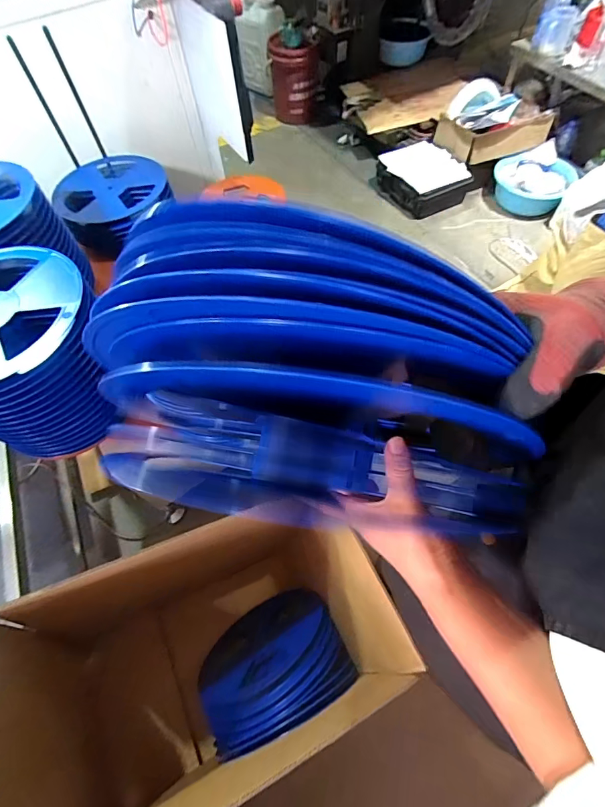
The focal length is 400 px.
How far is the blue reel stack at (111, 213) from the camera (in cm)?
119.5
